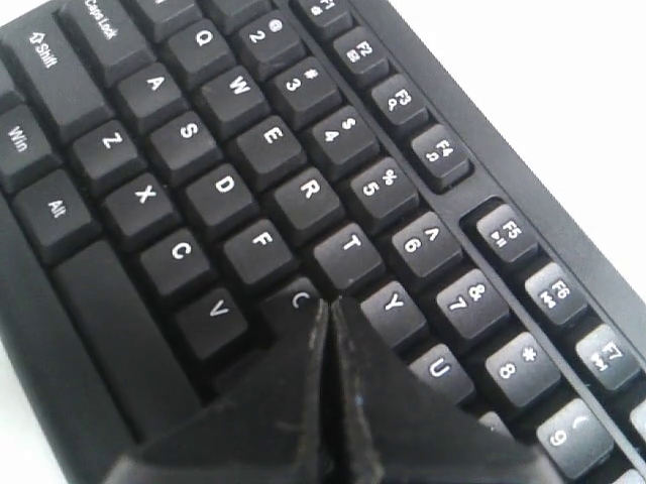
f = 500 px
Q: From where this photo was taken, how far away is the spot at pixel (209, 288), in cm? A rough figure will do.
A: I'd estimate 13 cm.
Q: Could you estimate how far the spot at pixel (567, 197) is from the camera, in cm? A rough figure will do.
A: The spot at pixel (567, 197) sits about 16 cm away.
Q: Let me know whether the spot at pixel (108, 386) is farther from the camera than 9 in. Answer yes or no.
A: no
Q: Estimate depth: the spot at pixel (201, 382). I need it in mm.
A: The depth is 122 mm.
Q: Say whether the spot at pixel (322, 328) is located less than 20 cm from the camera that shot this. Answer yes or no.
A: yes
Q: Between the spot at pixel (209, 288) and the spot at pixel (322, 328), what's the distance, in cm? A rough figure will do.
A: Approximately 4 cm.
